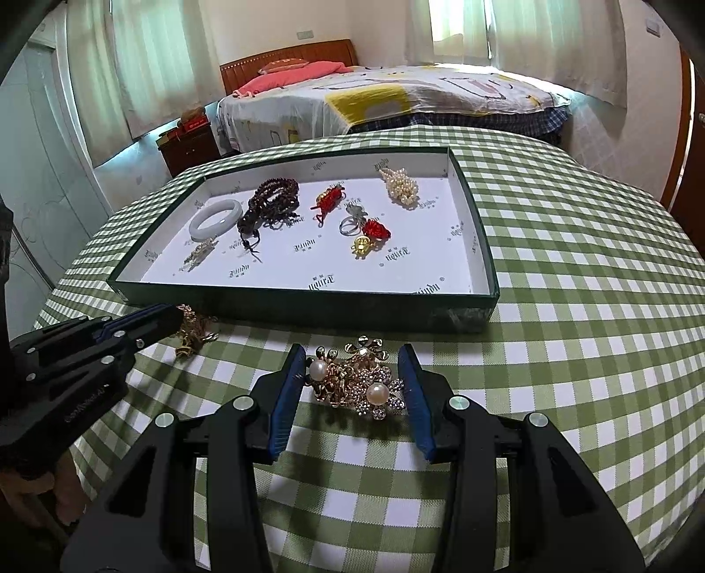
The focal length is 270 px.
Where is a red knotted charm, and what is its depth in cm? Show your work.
Position in the image: (373, 229)
Edge pixels: (363, 224), (389, 237)
Size in pixels = √((389 - 363)² + (237 - 224)²) = 29 px
Actual size ≈ 2.3 cm
Distance = focal length · actual size / size in pixels = 270 · 2.3 / 29 = 21.4 cm
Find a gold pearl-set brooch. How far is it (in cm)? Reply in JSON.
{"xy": [358, 382], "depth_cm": 11.3}
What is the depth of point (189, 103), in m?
1.621
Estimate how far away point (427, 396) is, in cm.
8.0
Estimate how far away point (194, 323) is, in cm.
16.4
